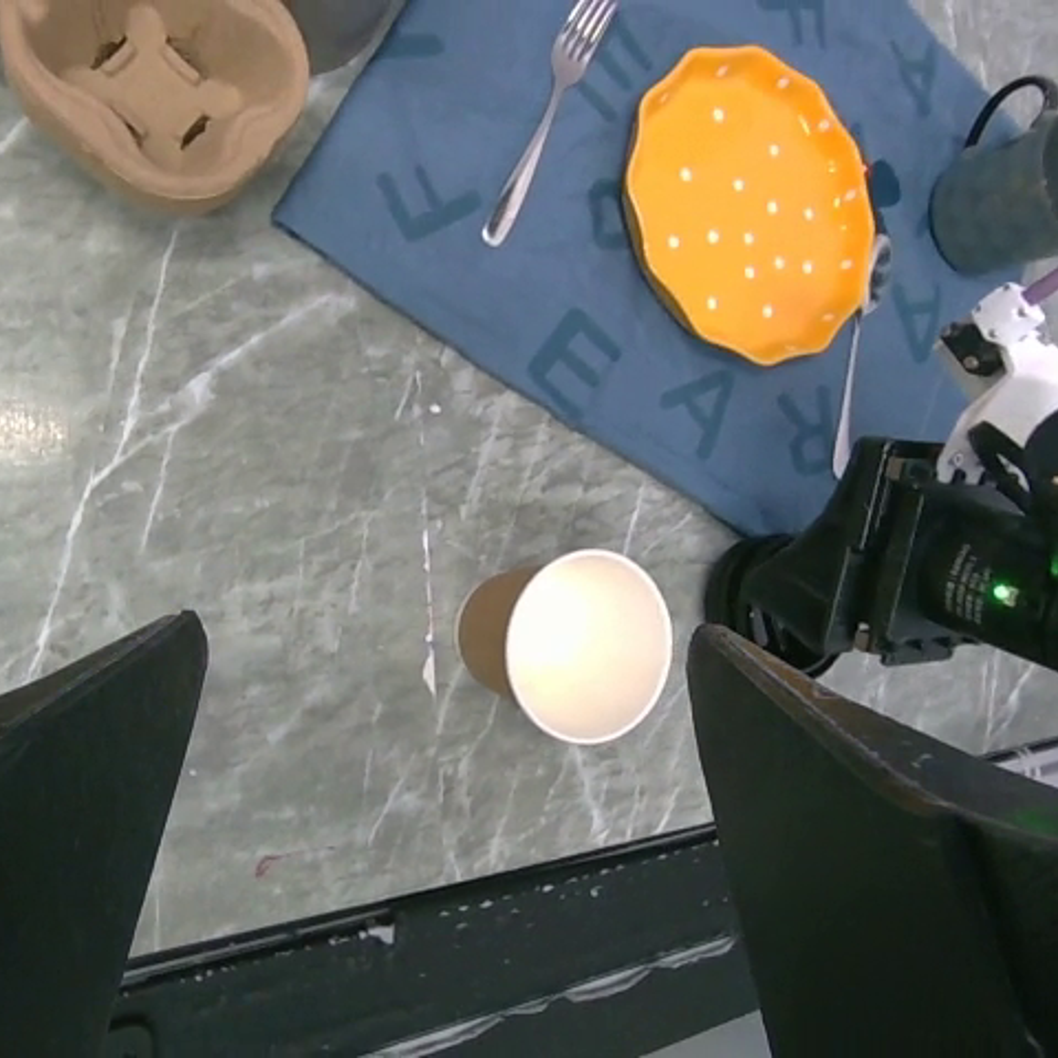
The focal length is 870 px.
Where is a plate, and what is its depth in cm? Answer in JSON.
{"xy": [752, 230], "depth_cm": 54.6}
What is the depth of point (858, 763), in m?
0.086
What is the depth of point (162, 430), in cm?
40.3
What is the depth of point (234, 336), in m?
0.417
